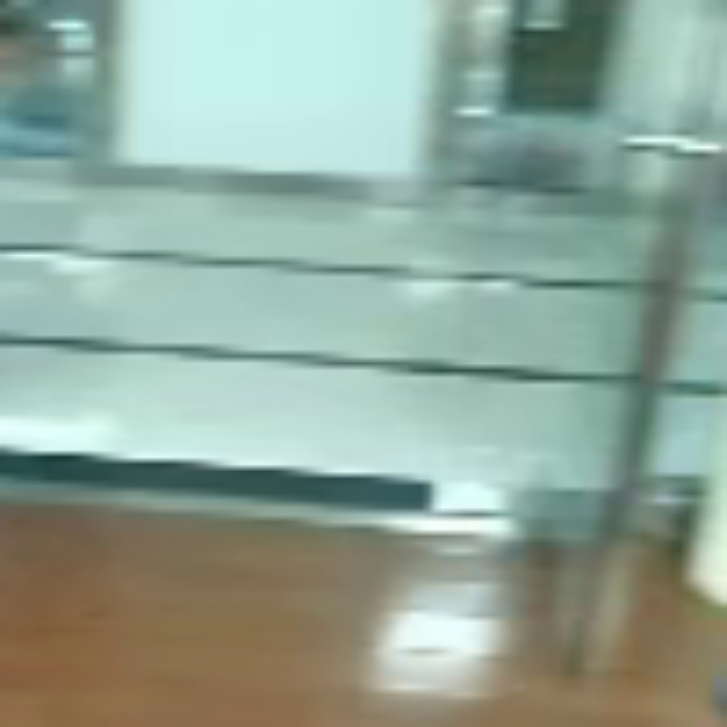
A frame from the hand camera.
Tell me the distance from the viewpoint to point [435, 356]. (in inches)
48.8 inches or so.
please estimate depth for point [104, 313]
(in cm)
It's about 123.1 centimeters away.
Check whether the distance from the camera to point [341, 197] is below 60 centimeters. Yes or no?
no
